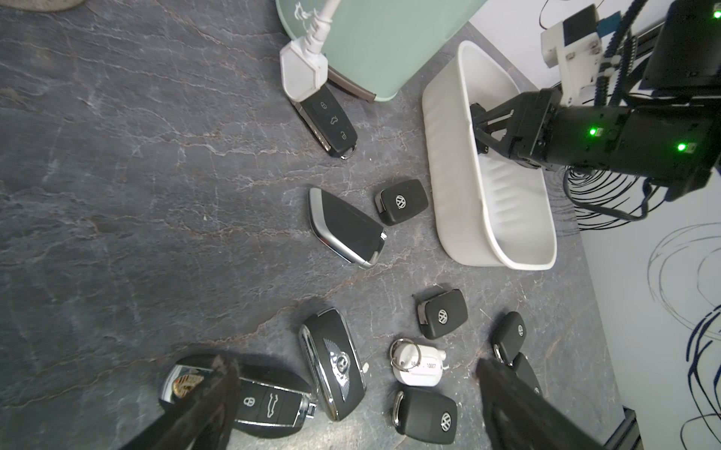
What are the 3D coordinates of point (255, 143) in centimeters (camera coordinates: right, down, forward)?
(-7.5, -5.8, 18.7)

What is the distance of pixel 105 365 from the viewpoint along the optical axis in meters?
0.12

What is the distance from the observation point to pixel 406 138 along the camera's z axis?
0.952 ft

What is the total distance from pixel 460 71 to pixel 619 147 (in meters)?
0.16

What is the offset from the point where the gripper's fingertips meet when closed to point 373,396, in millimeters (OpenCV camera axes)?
(12, 74, 103)

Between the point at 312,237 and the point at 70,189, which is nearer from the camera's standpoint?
the point at 70,189

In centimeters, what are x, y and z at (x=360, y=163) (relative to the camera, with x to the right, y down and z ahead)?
(0.3, -5.7, 24.3)

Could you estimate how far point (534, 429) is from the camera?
0.07m

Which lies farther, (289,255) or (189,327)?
(289,255)

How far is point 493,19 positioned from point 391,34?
483 mm

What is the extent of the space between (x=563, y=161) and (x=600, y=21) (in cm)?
12.6

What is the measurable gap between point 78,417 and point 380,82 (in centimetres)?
28.4

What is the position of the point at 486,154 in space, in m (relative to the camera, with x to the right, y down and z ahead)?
(0.194, -0.103, 0.378)

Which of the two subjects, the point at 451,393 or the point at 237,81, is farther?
the point at 451,393

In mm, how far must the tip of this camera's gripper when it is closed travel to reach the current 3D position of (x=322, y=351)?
75

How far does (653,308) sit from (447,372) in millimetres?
595

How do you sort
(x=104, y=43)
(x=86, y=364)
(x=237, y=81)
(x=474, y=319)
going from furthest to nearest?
(x=474, y=319)
(x=237, y=81)
(x=104, y=43)
(x=86, y=364)

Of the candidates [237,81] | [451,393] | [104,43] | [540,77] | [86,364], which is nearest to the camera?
[86,364]

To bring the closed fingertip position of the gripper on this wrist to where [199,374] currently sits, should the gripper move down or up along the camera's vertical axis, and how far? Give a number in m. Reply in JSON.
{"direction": "down", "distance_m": 0.020}

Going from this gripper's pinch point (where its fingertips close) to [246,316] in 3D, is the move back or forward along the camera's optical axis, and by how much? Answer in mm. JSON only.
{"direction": "forward", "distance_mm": 64}

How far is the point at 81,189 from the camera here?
0.422ft

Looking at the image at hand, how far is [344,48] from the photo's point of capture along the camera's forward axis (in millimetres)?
210

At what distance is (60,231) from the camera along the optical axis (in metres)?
0.12

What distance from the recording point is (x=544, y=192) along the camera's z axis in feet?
1.05

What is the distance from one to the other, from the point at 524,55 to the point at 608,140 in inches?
19.78

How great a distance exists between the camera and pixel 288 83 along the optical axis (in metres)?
0.18

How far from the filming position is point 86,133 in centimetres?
13.4
